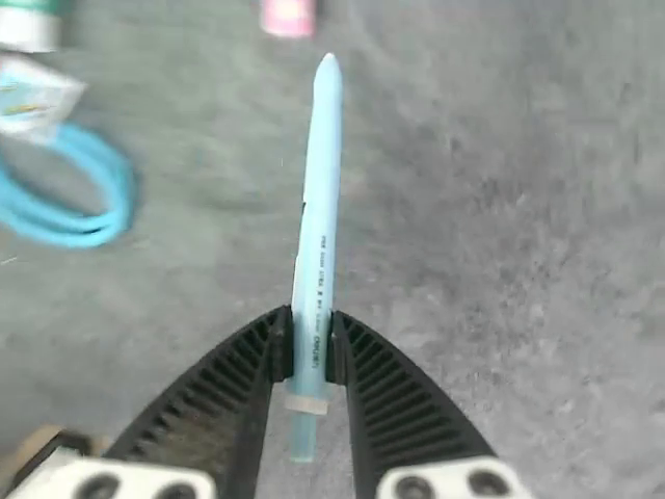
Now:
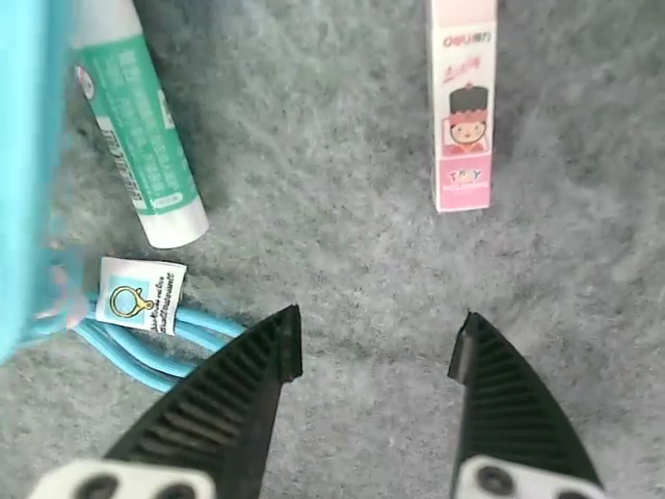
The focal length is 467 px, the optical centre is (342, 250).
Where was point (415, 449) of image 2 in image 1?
hidden
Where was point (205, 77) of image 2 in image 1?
out of view
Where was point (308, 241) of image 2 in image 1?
[171, 82]
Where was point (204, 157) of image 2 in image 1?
out of view
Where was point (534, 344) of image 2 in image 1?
[363, 199]
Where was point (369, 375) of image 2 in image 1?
[223, 232]
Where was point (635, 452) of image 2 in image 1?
[462, 325]
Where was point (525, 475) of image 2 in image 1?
on the gripper
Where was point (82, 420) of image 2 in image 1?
out of view
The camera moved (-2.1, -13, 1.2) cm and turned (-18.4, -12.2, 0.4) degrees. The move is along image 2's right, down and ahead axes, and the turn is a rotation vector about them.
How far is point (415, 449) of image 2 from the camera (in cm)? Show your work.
Match in image 1: hidden, so can't triangulate
Depth by eye ≈ 21.7 cm
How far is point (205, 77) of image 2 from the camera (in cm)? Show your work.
Match in image 1: out of view, so can't triangulate
Depth by eye ≈ 14.1 cm
